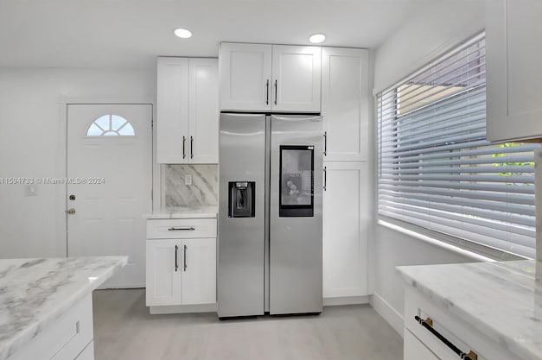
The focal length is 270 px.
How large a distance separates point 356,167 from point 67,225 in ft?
10.4

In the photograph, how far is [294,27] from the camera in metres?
2.21

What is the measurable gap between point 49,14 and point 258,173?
6.40 ft

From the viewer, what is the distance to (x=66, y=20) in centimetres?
210

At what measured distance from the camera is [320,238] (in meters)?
2.46

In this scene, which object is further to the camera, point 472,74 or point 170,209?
point 170,209

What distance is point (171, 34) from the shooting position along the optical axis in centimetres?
230

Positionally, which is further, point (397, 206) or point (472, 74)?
point (397, 206)

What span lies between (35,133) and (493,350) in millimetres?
4071

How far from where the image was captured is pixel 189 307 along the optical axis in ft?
8.40

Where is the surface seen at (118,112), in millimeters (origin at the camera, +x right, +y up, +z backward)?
(-1715, 760, -3101)

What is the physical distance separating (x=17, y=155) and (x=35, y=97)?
67cm

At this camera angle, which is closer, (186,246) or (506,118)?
(506,118)

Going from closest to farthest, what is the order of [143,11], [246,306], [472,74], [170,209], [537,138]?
[537,138]
[472,74]
[143,11]
[246,306]
[170,209]

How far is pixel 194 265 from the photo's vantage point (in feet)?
8.10

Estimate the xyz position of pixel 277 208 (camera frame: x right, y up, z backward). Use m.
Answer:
(0.06, -0.25, -2.41)

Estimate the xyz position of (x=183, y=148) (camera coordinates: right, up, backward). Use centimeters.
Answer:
(-87, 31, -275)

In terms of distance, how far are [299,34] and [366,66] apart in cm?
75

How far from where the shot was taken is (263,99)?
248 cm

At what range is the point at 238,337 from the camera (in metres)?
2.14

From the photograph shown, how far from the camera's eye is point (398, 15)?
2.05 metres

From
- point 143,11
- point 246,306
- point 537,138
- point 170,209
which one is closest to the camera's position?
point 537,138

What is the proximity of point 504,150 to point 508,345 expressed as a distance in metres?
1.07
